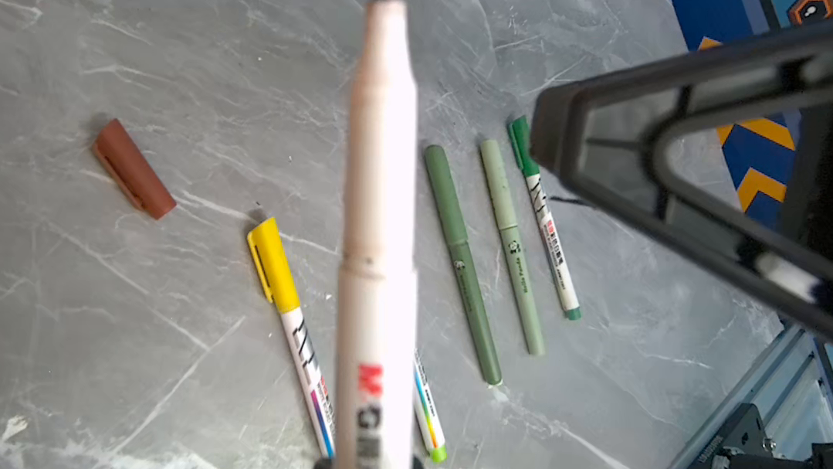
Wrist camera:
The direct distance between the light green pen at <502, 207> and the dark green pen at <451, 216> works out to 5.1 cm.
